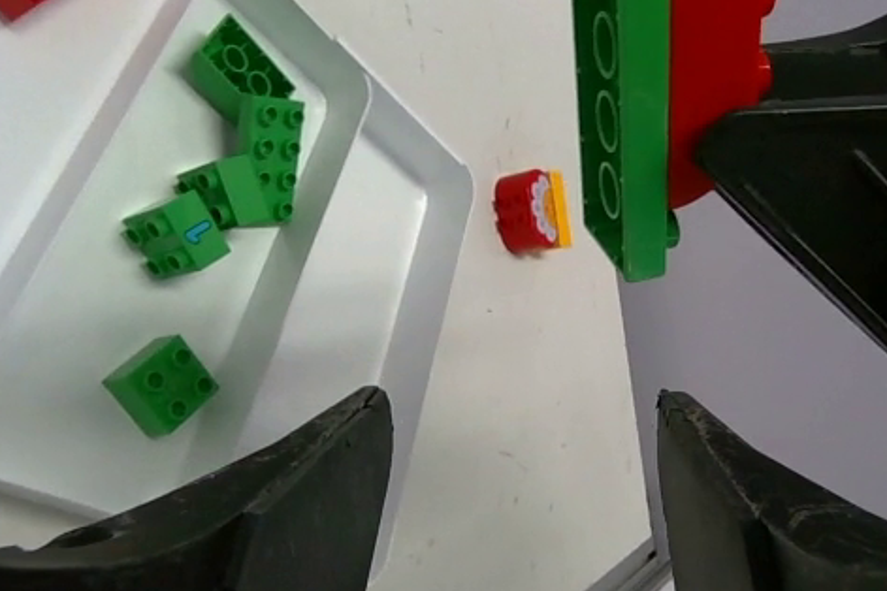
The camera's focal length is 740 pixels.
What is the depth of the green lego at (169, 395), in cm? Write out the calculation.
True size ≈ 3.4 cm
Opposite edges: (137, 354), (187, 418)
Apparent size = √((187 − 137)² + (418 − 354)²) = 81 px
Depth = focal length × true size / apparent size = 740 × 3.4 / 81 = 31.1 cm
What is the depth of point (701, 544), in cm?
10.3
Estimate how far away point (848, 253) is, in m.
0.17
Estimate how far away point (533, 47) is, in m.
0.67
